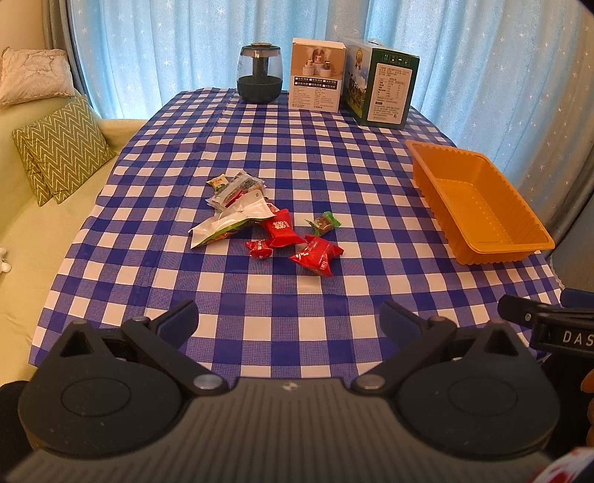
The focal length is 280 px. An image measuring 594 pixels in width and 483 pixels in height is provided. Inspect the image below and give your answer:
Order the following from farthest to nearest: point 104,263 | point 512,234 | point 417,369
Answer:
point 512,234 > point 104,263 > point 417,369

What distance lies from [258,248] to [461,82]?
0.96 metres

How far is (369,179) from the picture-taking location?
0.47 meters

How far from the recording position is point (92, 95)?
1.05m

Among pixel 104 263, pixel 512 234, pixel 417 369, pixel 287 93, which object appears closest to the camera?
pixel 417 369

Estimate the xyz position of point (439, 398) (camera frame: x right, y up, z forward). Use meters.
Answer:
(0.034, -0.037, 0.048)

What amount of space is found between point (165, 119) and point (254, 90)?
246 mm

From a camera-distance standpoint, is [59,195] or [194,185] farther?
[59,195]

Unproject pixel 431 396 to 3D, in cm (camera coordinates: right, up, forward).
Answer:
(3.3, -3.7, 5.0)

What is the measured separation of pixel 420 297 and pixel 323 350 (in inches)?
5.54

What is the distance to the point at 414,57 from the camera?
0.50 metres

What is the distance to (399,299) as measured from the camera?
0.31m

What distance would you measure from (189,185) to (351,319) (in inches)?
12.61

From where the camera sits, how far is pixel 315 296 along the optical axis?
0.30 m

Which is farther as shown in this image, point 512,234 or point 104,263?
point 512,234

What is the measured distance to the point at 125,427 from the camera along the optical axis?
0.127 ft

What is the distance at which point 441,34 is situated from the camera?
2.204ft

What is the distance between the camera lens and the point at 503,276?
1.085 ft

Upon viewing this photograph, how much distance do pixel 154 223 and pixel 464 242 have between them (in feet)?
1.40

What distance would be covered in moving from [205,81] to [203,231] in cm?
92.5

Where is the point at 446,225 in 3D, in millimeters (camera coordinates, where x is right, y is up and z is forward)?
(237, 14, 372)

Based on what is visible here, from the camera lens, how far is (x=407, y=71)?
53.0 centimetres

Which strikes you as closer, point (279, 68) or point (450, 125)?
point (279, 68)
